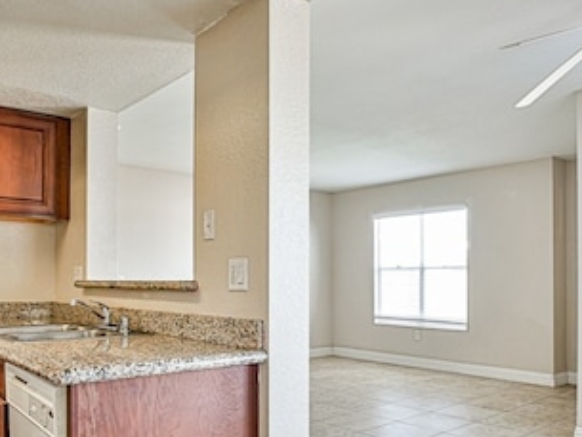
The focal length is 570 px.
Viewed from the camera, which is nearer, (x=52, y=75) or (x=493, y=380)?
(x=52, y=75)

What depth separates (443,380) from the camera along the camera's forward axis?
5.91m

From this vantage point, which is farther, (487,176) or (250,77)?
(487,176)

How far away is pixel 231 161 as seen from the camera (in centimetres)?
214

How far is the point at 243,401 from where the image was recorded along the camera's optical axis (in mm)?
1875

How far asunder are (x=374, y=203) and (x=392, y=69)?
4261 millimetres

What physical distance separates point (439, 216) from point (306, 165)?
508 centimetres

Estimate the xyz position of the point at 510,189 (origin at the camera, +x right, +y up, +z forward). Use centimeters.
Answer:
(237, 29, 609)

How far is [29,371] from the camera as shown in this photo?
1.74 metres

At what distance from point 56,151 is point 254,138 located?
78.1 inches

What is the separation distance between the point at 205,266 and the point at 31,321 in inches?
71.3

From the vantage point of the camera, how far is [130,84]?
3036 millimetres

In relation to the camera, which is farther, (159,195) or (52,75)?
(159,195)

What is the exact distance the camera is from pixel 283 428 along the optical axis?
190 cm

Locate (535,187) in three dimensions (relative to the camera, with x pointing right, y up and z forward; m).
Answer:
(2.55, 0.30, 5.88)

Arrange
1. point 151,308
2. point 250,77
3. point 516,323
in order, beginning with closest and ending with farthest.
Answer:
point 250,77
point 151,308
point 516,323

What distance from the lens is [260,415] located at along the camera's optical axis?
74.5 inches

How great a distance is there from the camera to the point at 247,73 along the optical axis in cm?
212

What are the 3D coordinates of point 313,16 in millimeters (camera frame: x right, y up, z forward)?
(114, 915, 2738)

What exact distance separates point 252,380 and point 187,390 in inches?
9.4

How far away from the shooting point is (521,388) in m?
5.46

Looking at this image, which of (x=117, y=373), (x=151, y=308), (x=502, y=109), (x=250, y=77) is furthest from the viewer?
(x=502, y=109)

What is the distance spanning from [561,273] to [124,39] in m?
4.94
